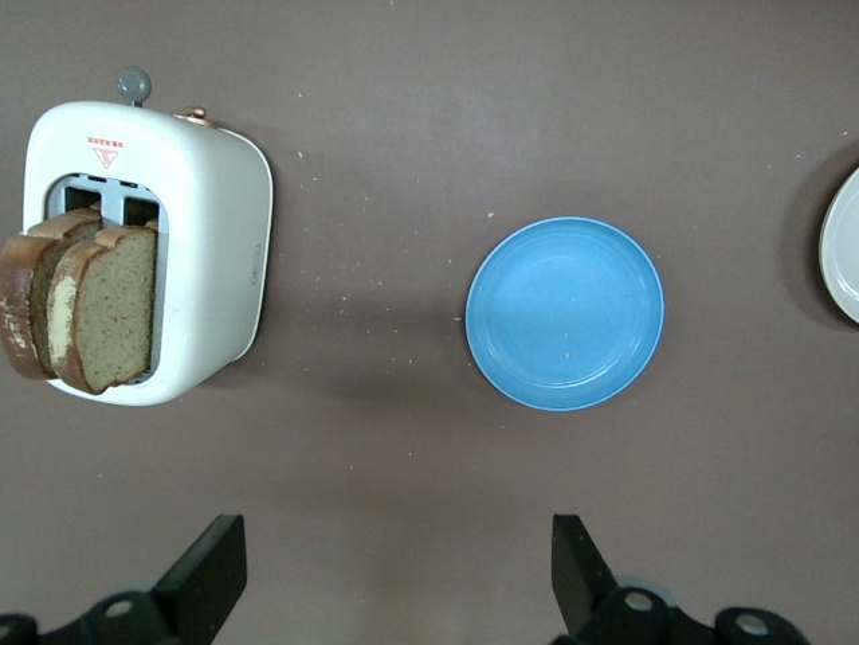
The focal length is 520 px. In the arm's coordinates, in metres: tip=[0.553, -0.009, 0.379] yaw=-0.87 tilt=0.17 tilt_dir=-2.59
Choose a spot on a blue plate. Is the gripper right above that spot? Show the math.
Blue plate: pixel (565, 309)
Where the gripper would land: (432, 292)
Error right in the picture ≈ 0.137 m
Error up in the picture ≈ -0.019 m
Picture right, in the arm's axes = (cos(yaw), sin(yaw)) = (cos(-0.87), sin(-0.87)) = (0.645, -0.764)
Picture up, in the arm's axes = (-sin(yaw), cos(yaw)) = (0.764, 0.645)
Move = error right · picture right + error up · picture up = 0.137 · (0.645, -0.764) + (-0.019) · (0.764, 0.645) = (0.074, -0.117) m
Target = tip + move = (0.553, -0.009) + (0.074, -0.117) = (0.627, -0.126) m
Distance to move = √(0.074² + (-0.117)²) = 0.138 m
Lined up (within 0.02 m)? 0.138 ≥ 0.02, so no
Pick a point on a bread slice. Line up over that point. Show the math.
Bread slice: pixel (31, 255)
Where the gripper would land: (432, 292)
Error right in the picture ≈ -0.236 m
Error up in the picture ≈ 0.069 m
Picture right, in the arm's axes = (cos(yaw), sin(yaw)) = (cos(-0.87), sin(-0.87)) = (0.645, -0.764)
Picture up, in the arm's axes = (-sin(yaw), cos(yaw)) = (0.764, 0.645)
Move = error right · picture right + error up · picture up = -0.236 · (0.645, -0.764) + 0.069 · (0.764, 0.645) = (-0.100, 0.225) m
Target = tip + move = (0.553, -0.009) + (-0.100, 0.225) = (0.453, 0.216) m
Distance to move = √((-0.100)² + 0.225²) = 0.246 m
Lined up before moving (within 0.02 m)? 0.246 ≥ 0.02, so no
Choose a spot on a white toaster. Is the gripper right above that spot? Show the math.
White toaster: pixel (183, 171)
Where the gripper would land: (432, 292)
Error right in the picture ≈ -0.168 m
Error up in the picture ≈ 0.119 m
Picture right, in the arm's axes = (cos(yaw), sin(yaw)) = (cos(-0.87), sin(-0.87)) = (0.645, -0.764)
Picture up, in the arm's axes = (-sin(yaw), cos(yaw)) = (0.764, 0.645)
Move = error right · picture right + error up · picture up = -0.168 · (0.645, -0.764) + 0.119 · (0.764, 0.645) = (-0.017, 0.205) m
Target = tip + move = (0.553, -0.009) + (-0.017, 0.205) = (0.536, 0.196) m
Distance to move = √((-0.017)² + 0.205²) = 0.206 m
Lined up (within 0.02 m)? 0.206 ≥ 0.02, so no
